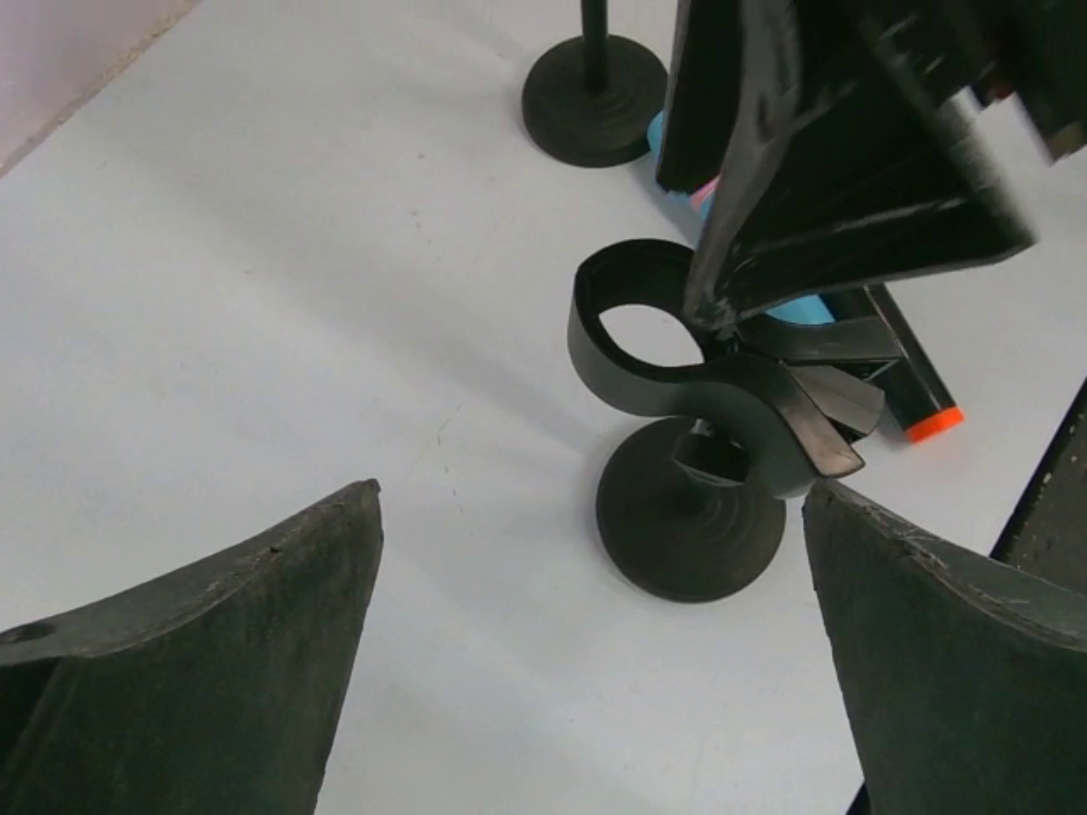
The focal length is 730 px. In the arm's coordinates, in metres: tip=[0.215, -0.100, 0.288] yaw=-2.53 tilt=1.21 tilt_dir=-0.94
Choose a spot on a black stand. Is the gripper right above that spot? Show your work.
Black stand: pixel (595, 85)
Where the gripper would land: (622, 608)
Error right in the picture ~ -0.013 m
Error up in the picture ~ 0.351 m
Picture right, in the arm's axes = (cos(yaw), sin(yaw)) = (cos(-2.53), sin(-2.53)) = (-0.819, -0.574)
Picture up, in the arm's axes = (-sin(yaw), cos(yaw)) = (0.574, -0.819)
Move = error right * picture right + error up * picture up = -0.013 * (-0.819, -0.574) + 0.351 * (0.574, -0.819) = (0.212, -0.280) m
Target = tip + move = (0.215, -0.100) + (0.212, -0.280) = (0.427, -0.380) m
Length of the move = sqrt(0.212**2 + (-0.280)**2) = 0.351 m
Lined up (within 0.02 m)? 0.351 >= 0.02, so no
